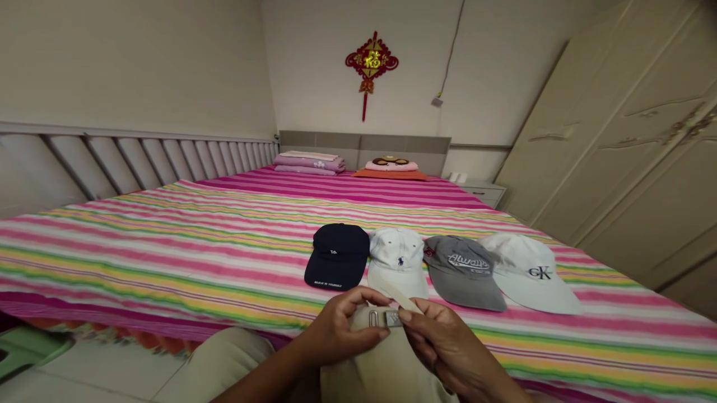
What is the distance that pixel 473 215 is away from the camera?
0.88 metres

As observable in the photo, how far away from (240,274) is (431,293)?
0.48 meters

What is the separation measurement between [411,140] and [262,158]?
1696 mm

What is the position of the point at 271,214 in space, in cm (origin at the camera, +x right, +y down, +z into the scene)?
(-36.4, 6.7, 80.9)

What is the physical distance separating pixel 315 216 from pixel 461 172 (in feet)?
6.99

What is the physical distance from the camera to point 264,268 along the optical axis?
18.75 inches

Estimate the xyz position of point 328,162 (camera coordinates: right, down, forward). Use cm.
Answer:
(-21.6, -54.3, 177.0)

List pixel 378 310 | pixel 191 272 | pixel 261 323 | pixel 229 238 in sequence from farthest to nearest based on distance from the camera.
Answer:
pixel 229 238
pixel 191 272
pixel 261 323
pixel 378 310

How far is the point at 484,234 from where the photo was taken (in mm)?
682

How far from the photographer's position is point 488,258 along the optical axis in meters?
0.46

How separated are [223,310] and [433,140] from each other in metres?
2.35

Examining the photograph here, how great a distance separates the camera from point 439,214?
87.7 centimetres

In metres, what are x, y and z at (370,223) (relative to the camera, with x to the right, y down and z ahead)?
(0.086, 0.112, 0.750)

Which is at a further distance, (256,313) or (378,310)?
(256,313)

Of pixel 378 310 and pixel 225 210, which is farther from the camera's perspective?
pixel 225 210

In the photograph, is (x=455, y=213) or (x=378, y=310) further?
(x=455, y=213)

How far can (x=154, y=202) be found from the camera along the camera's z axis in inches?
34.38

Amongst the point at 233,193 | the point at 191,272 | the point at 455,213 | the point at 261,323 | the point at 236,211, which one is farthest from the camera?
the point at 233,193

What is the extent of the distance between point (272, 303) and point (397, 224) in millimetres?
554

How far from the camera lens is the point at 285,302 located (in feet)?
1.28

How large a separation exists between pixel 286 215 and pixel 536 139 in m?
2.40

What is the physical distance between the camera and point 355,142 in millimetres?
2046

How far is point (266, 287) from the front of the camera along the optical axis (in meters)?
0.42
